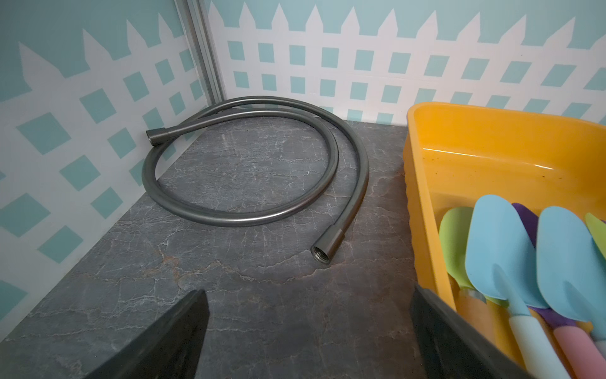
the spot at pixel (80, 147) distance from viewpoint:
9.5in
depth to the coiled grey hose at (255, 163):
12.2in
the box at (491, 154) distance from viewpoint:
12.1in
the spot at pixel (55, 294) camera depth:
7.4in
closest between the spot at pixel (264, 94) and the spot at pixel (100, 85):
the spot at pixel (100, 85)
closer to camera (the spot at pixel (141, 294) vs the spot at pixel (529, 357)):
the spot at pixel (529, 357)
